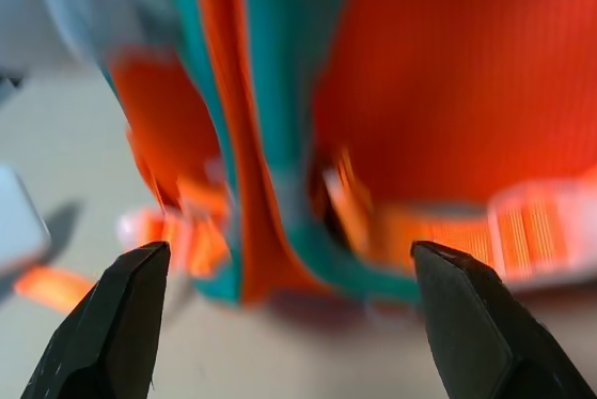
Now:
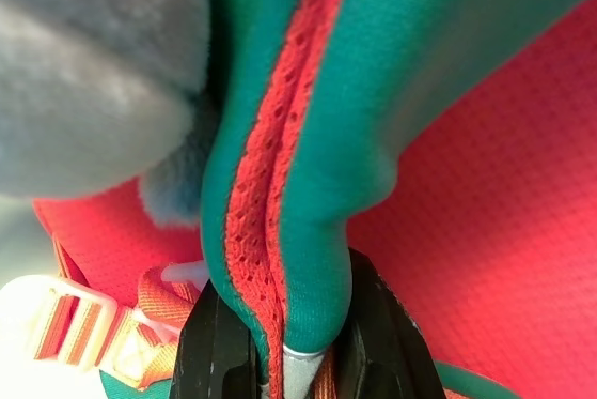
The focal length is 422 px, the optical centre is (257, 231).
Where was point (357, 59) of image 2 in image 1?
out of view
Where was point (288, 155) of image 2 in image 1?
out of view
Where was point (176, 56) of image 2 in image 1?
out of view
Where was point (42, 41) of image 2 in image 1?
out of view
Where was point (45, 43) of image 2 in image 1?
out of view
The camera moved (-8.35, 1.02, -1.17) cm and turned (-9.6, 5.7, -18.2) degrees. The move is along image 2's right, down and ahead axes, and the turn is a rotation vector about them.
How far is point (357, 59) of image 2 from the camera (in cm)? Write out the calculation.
In image 1: out of view, so can't triangulate
Depth by eye ≈ 5.3 cm
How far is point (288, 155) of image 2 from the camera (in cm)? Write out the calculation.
In image 1: out of view, so can't triangulate
Depth by eye ≈ 6.4 cm
